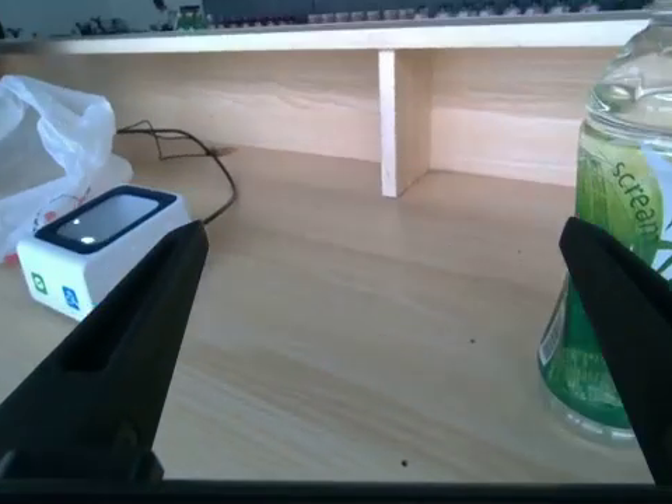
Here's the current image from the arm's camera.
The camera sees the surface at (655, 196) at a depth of 171 mm.
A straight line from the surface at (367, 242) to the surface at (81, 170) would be 343 mm long.
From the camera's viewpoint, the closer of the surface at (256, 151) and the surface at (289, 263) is the surface at (289, 263).
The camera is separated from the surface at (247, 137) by 741 mm.
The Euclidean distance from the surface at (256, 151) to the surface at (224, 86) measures 108 mm.
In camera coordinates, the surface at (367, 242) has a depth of 442 mm.
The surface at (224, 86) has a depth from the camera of 702 mm.
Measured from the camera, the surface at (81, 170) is 530 mm away.
